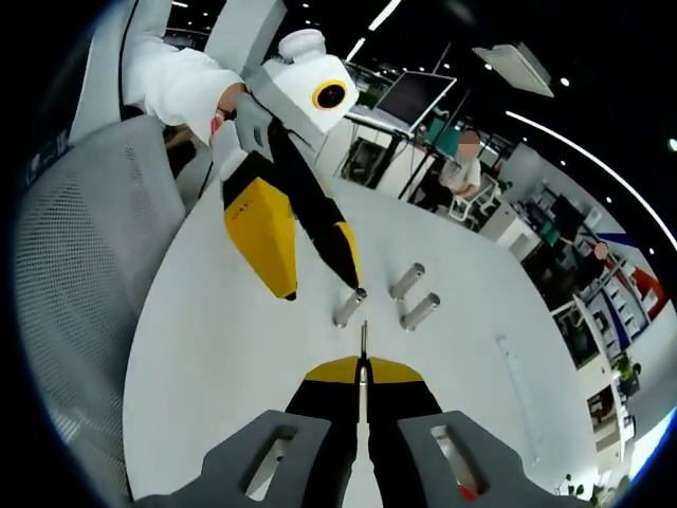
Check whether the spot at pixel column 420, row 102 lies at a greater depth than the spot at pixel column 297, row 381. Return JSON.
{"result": true}
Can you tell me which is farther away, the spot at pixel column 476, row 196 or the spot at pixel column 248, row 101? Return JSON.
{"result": "spot at pixel column 476, row 196"}
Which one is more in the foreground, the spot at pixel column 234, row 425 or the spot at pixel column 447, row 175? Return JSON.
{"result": "spot at pixel column 234, row 425"}
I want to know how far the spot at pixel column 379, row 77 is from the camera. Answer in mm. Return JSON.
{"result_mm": 3791}
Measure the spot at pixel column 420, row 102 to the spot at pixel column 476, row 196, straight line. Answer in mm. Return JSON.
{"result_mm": 2004}
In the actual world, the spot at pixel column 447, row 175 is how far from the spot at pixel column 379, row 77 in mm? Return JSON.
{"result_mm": 3654}
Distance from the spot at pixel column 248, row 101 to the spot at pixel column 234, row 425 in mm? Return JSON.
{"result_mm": 246}
